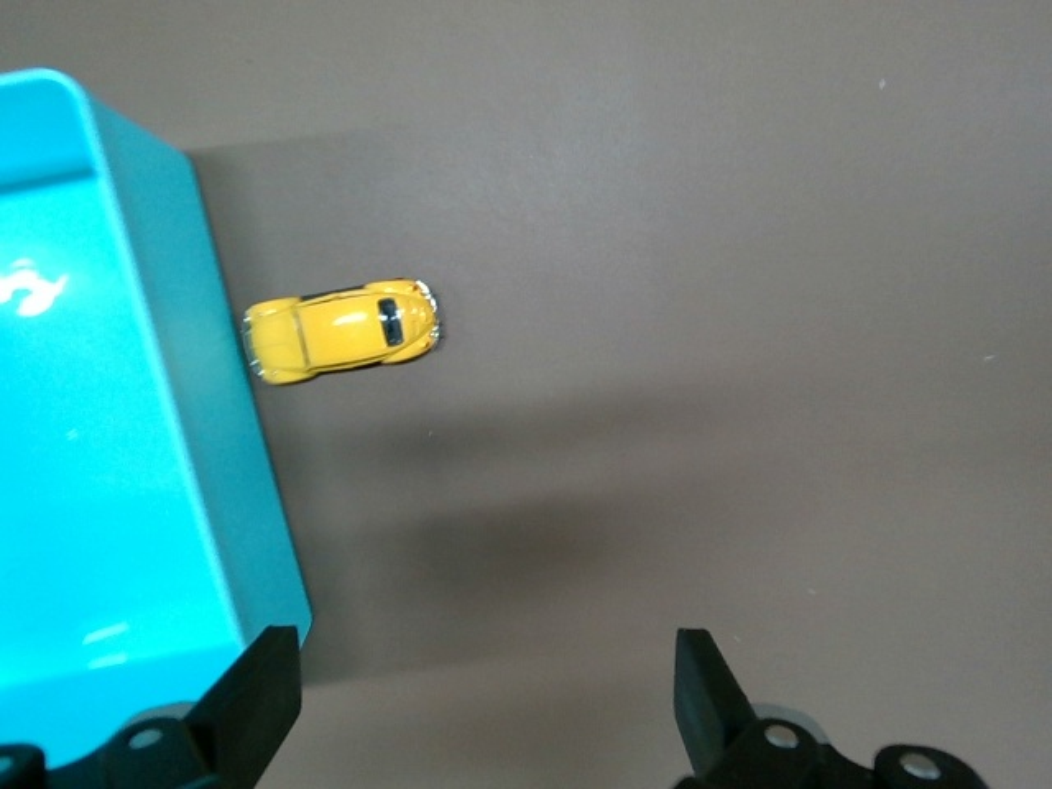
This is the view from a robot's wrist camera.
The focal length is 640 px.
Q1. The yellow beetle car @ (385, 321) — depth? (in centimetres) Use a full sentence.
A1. The distance between the lens and the yellow beetle car @ (385, 321) is 34.6 cm.

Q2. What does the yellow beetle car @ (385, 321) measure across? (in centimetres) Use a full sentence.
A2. To grasp the yellow beetle car @ (385, 321), the gripper must open about 4.3 cm.

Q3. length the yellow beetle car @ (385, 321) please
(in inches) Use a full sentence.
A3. The object referred to as the yellow beetle car @ (385, 321) is roughly 4.3 in long.

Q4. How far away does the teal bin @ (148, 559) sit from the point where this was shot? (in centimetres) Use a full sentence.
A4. From the lens, the teal bin @ (148, 559) is about 40.2 cm away.

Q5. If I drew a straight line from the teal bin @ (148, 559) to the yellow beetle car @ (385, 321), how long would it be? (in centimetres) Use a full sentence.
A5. The estimated distance from the yellow beetle car @ (385, 321) to the teal bin @ (148, 559) is 22.5 cm.

